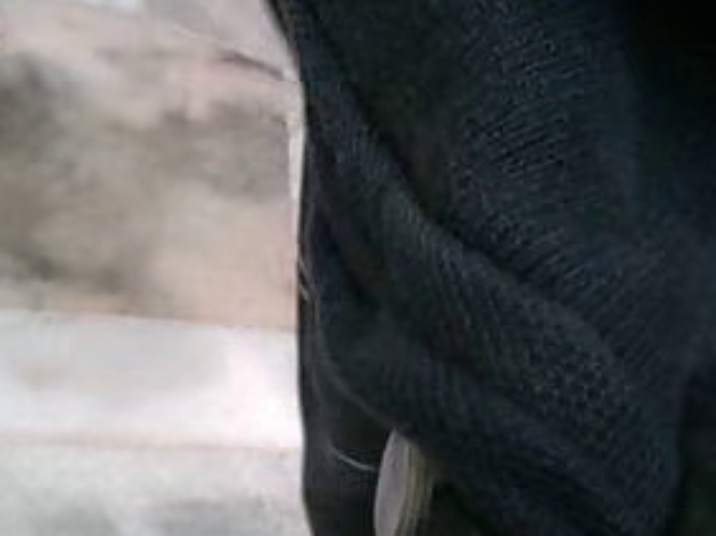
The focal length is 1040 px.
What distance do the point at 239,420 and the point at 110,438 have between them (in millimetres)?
106

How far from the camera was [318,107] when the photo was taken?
0.267 ft

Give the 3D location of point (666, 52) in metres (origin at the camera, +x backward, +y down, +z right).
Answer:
(-0.076, -0.016, 0.023)

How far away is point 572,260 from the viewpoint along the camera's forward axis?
0.223 ft

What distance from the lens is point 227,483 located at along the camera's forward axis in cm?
85.8

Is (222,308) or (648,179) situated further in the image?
(222,308)

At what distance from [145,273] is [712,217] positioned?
897mm

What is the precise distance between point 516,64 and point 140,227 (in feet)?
3.02

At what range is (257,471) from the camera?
0.86 metres

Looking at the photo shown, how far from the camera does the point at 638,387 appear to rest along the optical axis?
6.5cm

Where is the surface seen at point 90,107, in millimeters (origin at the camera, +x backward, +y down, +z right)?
(-1030, -148, -247)

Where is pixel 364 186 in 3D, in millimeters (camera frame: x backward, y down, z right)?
(-75, -6, 1)

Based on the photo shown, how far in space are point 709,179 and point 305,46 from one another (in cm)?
3.3

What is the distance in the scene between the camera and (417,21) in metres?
0.08

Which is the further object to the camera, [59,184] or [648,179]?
[59,184]

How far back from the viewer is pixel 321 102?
0.265 ft

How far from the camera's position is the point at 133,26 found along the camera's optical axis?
1.07 meters

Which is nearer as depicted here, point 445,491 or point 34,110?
point 445,491

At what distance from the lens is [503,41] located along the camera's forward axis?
0.238 feet

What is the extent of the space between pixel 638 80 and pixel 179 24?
3.412 ft

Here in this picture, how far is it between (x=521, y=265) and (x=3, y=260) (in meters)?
0.95
